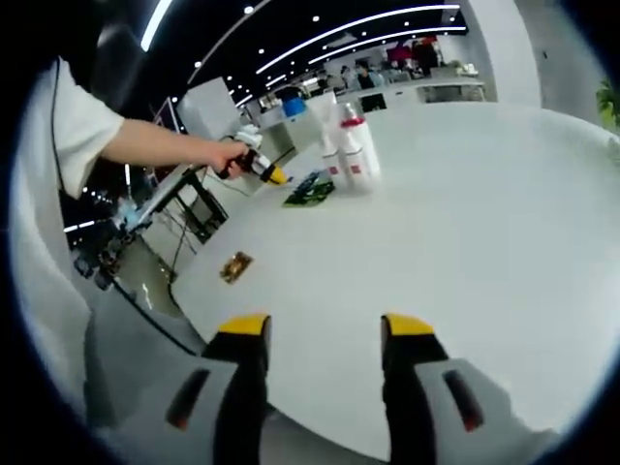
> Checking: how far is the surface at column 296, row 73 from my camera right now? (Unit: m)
4.444 meters.
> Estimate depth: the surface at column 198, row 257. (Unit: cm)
43.0 centimeters.
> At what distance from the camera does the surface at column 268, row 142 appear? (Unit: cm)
339.7 centimeters.
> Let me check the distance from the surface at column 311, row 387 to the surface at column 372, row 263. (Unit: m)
0.156 meters.
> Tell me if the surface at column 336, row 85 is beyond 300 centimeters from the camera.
Yes.
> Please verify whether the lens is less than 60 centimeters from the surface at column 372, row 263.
Yes.
